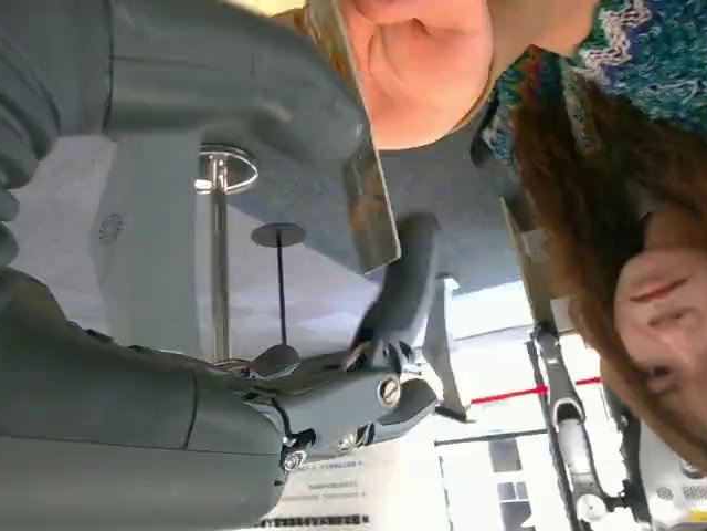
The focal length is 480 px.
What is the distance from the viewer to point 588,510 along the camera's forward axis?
55.21 inches

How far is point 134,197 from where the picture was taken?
1.189 meters

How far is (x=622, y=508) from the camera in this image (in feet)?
4.613

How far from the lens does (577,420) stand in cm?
153.0

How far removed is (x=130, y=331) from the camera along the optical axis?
107.7 cm
